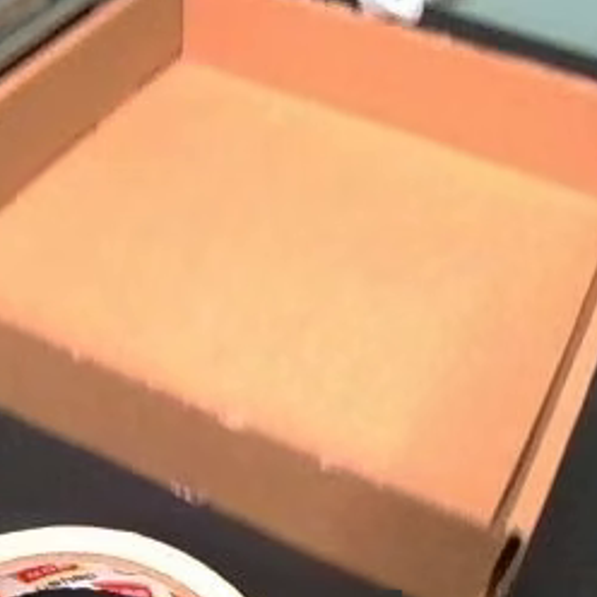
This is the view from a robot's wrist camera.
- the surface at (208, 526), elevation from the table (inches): 0.0
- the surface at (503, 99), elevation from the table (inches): 1.0
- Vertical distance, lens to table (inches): 8.0
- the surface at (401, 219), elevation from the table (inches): 0.0
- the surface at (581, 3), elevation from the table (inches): 0.8
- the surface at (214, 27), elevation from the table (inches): 0.7
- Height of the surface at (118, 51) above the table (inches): 1.0
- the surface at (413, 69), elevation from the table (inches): 1.0
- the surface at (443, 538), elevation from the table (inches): 1.1
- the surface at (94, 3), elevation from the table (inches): 1.5
